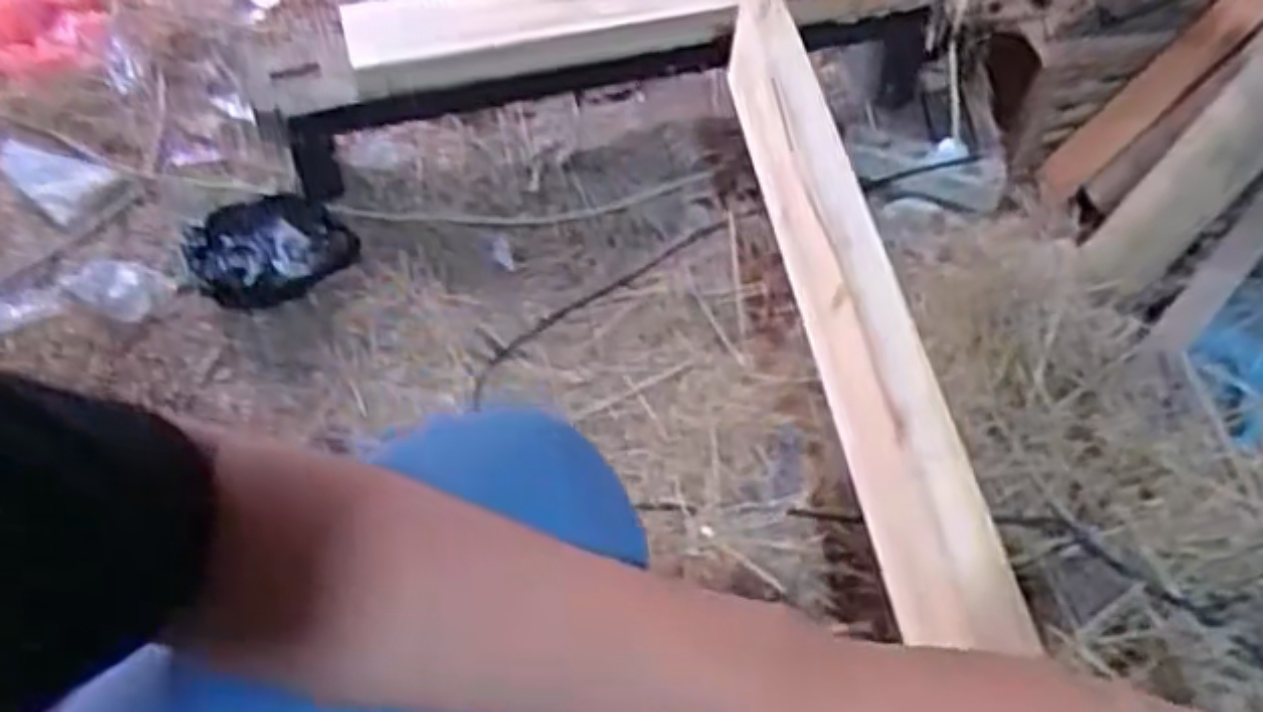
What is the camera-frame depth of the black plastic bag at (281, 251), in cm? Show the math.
Edge pixels: (196, 287), (356, 234)
Real span across the view ≈ 18.4 cm
Apparent span = √((356 - 196)² + (287 - 234)²) = 169 px
Focal length ≈ 1180 px
Distance = focal length × real span / apparent span = 1180 × 18.4 / 169 = 128.5 cm
